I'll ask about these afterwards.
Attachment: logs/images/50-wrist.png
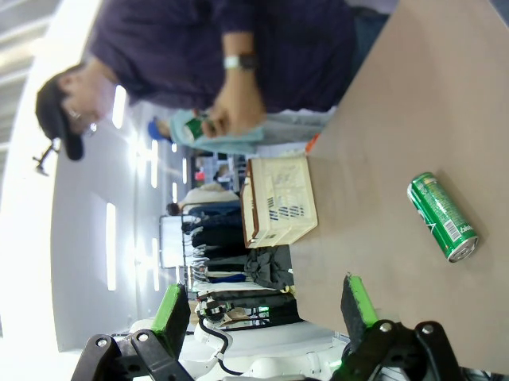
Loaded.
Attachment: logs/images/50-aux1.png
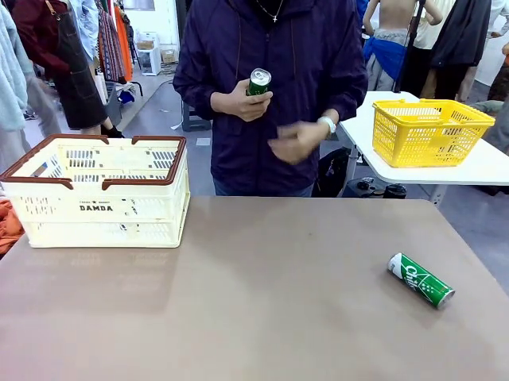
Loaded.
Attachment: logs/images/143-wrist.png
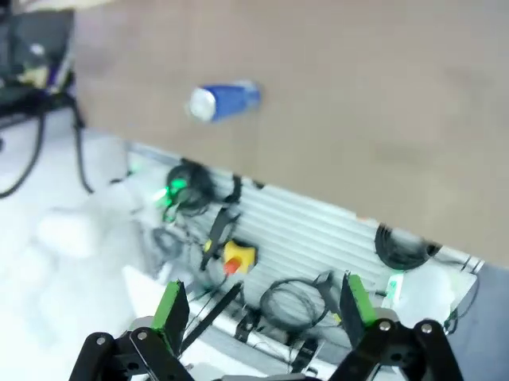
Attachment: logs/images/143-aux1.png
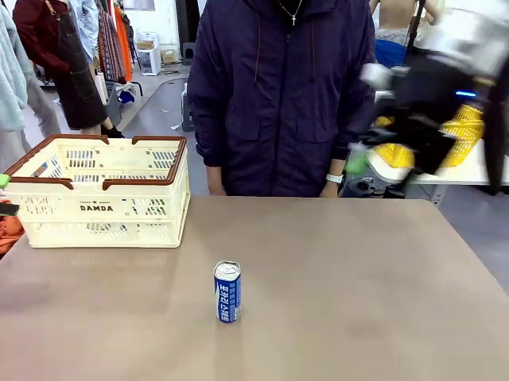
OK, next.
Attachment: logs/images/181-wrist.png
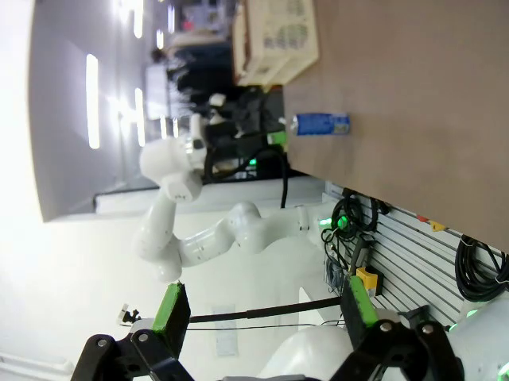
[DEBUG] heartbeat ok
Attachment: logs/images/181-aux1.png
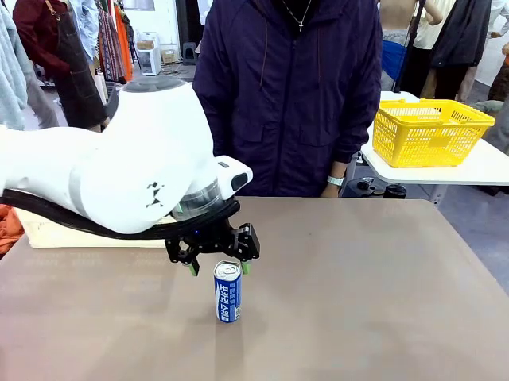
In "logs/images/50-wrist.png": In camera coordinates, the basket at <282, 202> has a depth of 0.90 metres.
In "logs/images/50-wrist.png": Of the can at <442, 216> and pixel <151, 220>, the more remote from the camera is pixel <151, 220>.
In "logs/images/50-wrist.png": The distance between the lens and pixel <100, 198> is 2.68 metres.
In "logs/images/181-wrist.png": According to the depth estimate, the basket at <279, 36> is 0.69 metres from the camera.
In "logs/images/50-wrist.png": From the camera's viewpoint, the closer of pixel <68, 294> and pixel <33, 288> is pixel <33, 288>.
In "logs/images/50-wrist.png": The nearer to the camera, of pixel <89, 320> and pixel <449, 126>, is pixel <449, 126>.
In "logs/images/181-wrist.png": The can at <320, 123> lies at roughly 0.61 metres from the camera.
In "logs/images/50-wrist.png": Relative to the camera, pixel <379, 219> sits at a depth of 0.55 metres.
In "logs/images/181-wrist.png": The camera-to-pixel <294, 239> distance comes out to 1.88 metres.
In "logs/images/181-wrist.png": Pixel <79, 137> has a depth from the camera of 2.19 metres.
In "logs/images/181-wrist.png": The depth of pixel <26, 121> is 1.62 metres.
